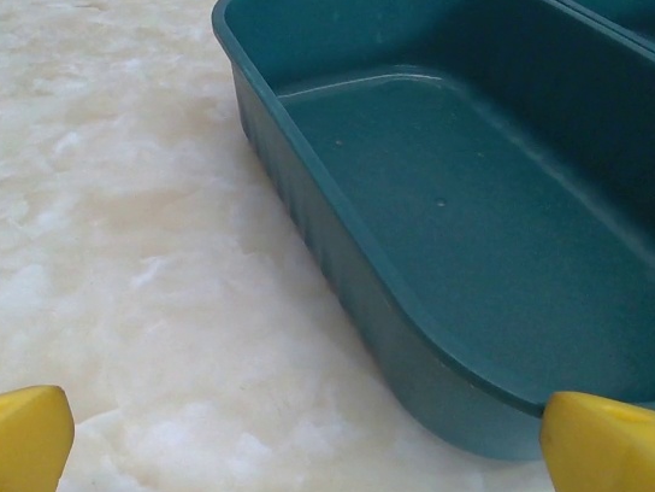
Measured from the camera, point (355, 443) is 153 millimetres away.
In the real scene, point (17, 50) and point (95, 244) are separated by 198 millimetres, point to point.
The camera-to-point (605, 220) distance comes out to 222 millimetres.
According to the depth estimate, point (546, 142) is 250 millimetres from the camera.
